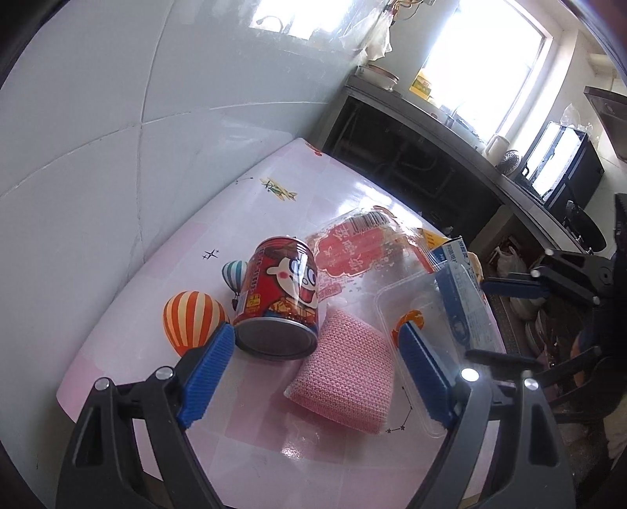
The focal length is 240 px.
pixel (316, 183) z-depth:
444 millimetres
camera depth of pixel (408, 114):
887 millimetres
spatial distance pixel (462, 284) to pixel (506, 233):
1023 millimetres
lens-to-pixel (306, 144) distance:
601 millimetres
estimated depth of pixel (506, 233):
853 millimetres
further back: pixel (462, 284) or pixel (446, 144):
Pixel (446, 144)
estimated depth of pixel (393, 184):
1396 millimetres
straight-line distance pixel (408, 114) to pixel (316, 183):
811 millimetres
